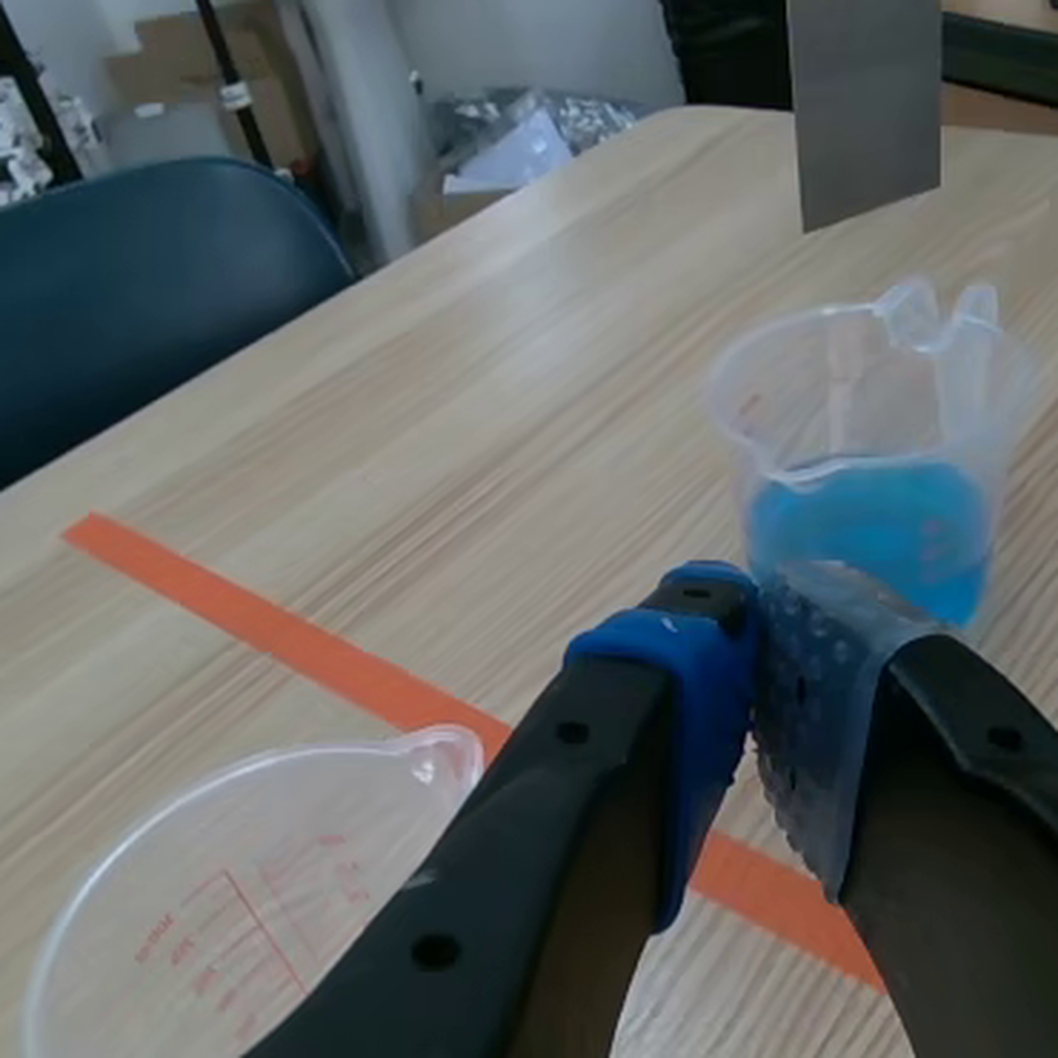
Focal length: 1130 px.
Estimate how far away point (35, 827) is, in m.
0.358
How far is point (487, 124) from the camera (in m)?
2.469
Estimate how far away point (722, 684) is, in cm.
10.3
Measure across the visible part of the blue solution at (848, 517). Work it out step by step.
True span ≈ 7.2 cm
Endpoints: (762, 494), (992, 556)
Span in the image = √((992 - 762)² + (556 - 494)²) = 238 px
